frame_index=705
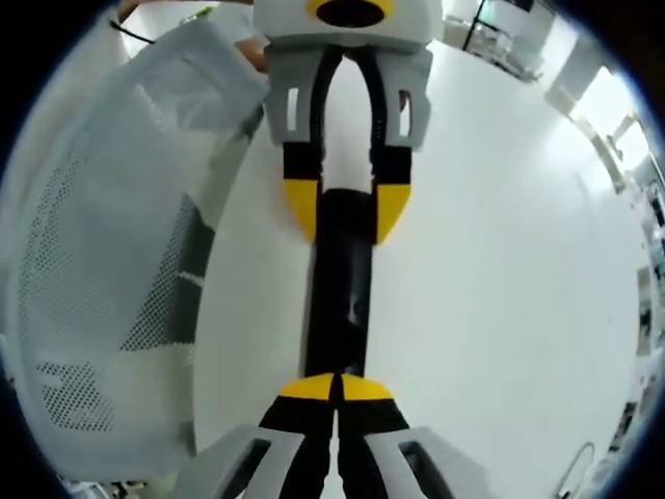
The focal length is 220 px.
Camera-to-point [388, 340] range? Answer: 0.144 m
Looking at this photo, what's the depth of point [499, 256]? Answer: 0.159 m
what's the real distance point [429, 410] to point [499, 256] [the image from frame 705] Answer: 0.145 m
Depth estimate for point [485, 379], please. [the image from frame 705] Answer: 0.133 m
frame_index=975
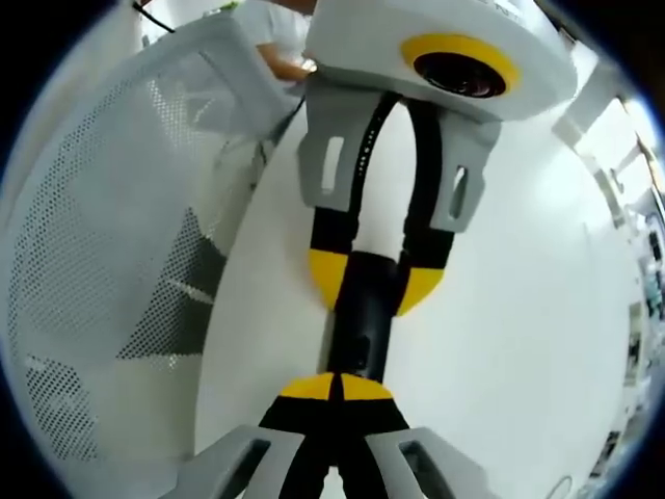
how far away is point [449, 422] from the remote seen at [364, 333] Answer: 0.115 m
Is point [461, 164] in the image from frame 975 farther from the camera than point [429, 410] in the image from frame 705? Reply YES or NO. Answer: NO
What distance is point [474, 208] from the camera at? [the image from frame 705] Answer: 0.171 m
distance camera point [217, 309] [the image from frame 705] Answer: 0.148 m
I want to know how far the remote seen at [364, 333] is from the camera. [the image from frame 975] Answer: 0.135 m
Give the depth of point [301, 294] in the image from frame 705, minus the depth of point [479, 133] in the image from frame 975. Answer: 0.079 m
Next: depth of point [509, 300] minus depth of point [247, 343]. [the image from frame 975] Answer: 0.024 m
